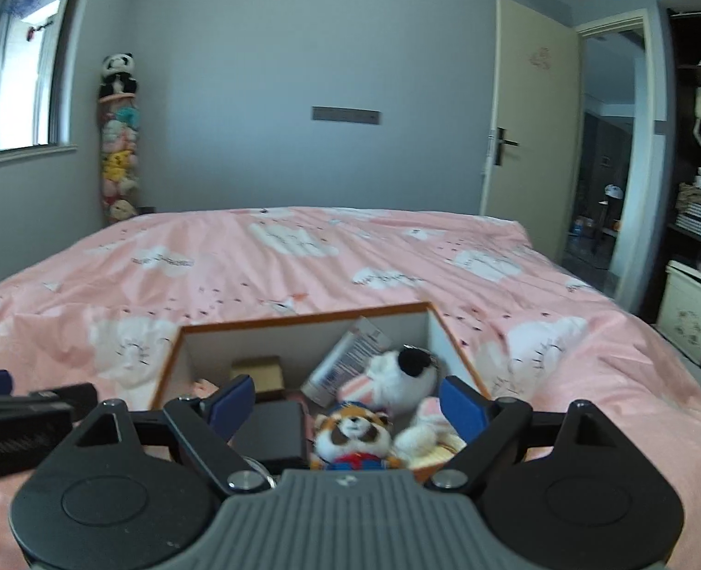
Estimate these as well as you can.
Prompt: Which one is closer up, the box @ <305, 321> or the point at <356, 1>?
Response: the box @ <305, 321>

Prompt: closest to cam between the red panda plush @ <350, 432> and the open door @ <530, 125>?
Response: the red panda plush

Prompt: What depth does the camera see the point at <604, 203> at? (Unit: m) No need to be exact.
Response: 3.73 m

